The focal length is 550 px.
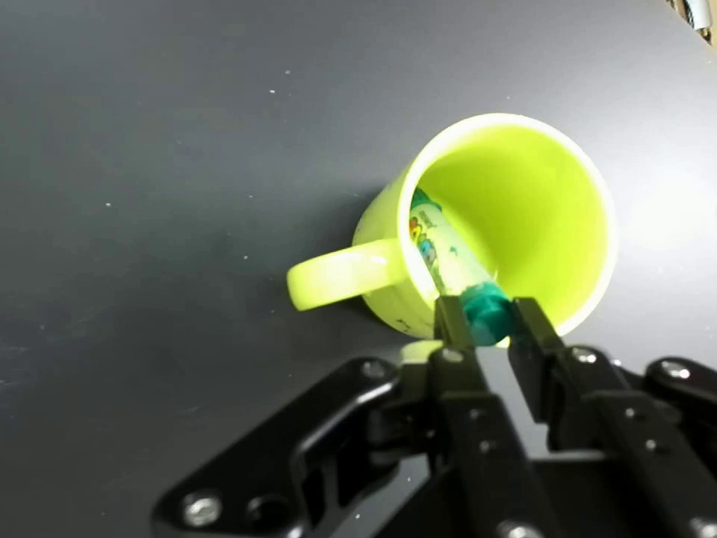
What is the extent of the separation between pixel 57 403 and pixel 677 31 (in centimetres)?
40.5

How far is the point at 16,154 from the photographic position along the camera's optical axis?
25.5 cm

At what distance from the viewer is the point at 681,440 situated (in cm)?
8.9

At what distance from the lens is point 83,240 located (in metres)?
0.257

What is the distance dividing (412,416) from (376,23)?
0.241 meters

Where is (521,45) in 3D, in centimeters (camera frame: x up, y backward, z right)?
(13.0, -31.4, 9.5)

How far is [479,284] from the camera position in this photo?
0.183 m

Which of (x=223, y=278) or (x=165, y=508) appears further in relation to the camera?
(x=223, y=278)

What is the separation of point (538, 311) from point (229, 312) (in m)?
0.161

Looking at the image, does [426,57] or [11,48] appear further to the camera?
[426,57]

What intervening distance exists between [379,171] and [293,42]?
79mm

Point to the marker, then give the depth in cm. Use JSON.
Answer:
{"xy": [450, 250], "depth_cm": 21.1}

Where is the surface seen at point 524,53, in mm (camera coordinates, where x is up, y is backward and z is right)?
(125, -313, 96)

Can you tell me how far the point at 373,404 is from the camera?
112mm

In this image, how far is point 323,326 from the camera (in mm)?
276

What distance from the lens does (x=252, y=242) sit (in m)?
0.272

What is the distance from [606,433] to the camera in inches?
3.67

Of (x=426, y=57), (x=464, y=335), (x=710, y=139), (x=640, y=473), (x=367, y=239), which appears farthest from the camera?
(x=710, y=139)
